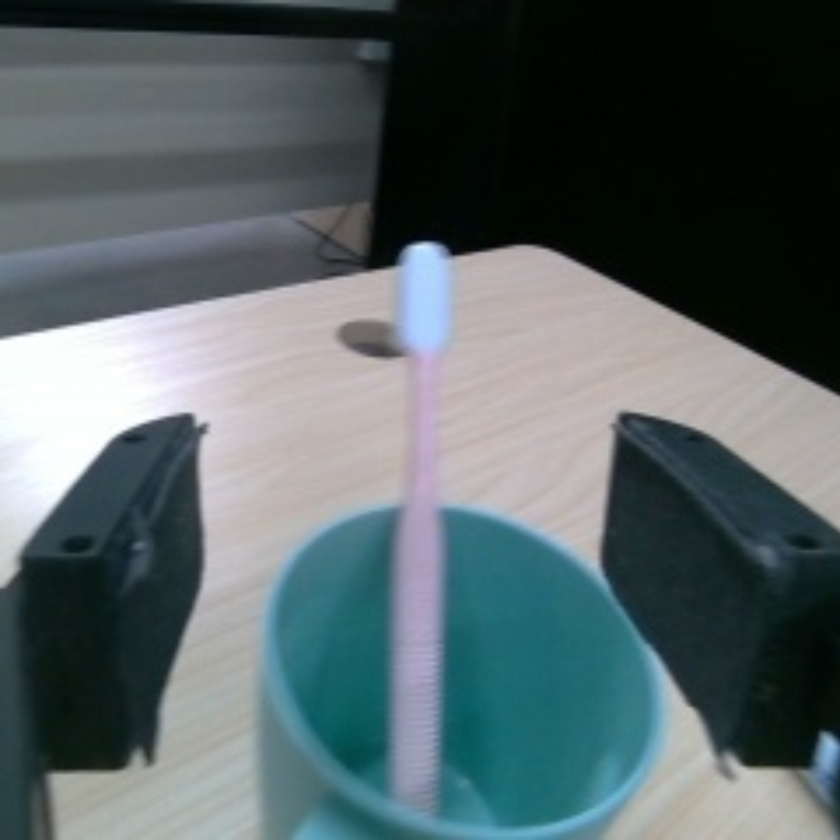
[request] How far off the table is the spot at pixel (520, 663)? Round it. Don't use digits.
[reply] six centimetres
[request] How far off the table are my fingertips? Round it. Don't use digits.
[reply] fifteen centimetres
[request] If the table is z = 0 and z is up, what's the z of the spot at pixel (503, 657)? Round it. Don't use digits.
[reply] six centimetres
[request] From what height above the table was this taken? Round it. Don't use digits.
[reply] twenty-two centimetres
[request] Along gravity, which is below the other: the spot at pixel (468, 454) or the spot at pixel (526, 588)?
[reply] the spot at pixel (468, 454)
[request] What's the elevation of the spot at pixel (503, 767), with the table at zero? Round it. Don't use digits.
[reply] three centimetres
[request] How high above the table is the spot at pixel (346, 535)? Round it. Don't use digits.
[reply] nine centimetres
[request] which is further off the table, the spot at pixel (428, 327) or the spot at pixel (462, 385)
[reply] the spot at pixel (428, 327)
